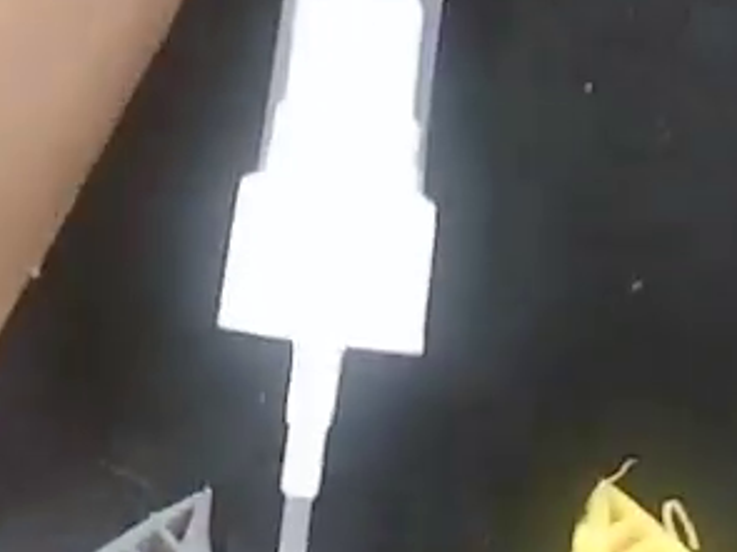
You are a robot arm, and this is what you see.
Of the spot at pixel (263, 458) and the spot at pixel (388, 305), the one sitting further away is the spot at pixel (263, 458).
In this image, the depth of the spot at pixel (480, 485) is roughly 14.9 centimeters.
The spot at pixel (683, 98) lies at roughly 14.8 centimeters from the camera.
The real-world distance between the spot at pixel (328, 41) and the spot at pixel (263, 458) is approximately 5.9 centimeters.
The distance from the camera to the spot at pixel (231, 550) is 15.2 centimeters.
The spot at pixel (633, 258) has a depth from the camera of 14.8 centimeters.
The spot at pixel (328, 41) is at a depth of 12.1 centimeters.
